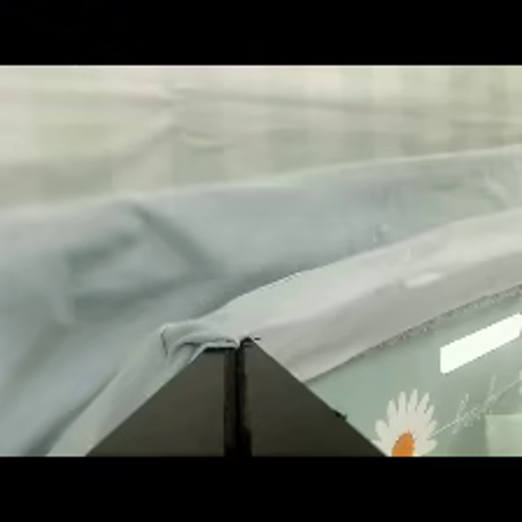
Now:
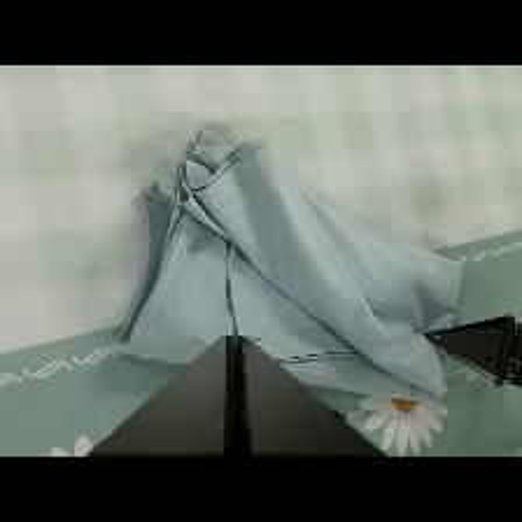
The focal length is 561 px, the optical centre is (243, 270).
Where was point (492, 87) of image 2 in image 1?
out of view
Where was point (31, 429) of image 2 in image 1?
out of view
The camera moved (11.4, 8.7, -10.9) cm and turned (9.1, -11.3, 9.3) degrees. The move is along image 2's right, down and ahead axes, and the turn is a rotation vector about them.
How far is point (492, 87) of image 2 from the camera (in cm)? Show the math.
Match in image 1: out of view, so can't triangulate
Depth ≈ 68.3 cm
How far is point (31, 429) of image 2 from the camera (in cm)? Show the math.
Match in image 1: out of view, so can't triangulate
Depth ≈ 37.9 cm
